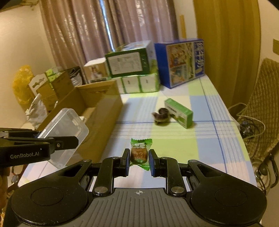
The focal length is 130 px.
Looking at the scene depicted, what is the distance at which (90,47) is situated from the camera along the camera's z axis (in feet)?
4.823

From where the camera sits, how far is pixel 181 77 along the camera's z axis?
2.065 ft

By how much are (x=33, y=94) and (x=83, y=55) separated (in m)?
0.856

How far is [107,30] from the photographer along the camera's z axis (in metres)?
1.289

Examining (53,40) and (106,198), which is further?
(53,40)

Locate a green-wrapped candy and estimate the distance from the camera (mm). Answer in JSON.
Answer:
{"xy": [139, 154], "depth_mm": 142}

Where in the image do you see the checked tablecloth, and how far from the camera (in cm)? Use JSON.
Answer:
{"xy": [174, 146], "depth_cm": 37.6}

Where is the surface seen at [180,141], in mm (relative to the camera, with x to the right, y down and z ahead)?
(126, 63, 388)

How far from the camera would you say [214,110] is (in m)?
0.460

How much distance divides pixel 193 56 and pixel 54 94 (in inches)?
50.55

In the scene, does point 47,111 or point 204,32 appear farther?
point 47,111

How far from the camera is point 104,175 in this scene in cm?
7.1

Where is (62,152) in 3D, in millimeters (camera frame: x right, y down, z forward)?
(-111, 45, 162)

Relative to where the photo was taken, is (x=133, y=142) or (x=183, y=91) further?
(x=183, y=91)

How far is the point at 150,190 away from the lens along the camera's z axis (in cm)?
5.8

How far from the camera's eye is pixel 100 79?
0.678 meters

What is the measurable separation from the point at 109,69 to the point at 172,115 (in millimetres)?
381

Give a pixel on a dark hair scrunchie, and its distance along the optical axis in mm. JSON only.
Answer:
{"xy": [162, 115], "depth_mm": 439}

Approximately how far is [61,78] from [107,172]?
1.530 m

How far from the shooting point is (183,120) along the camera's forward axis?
1.350 ft

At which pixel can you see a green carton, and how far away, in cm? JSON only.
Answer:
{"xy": [180, 112], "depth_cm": 41.3}
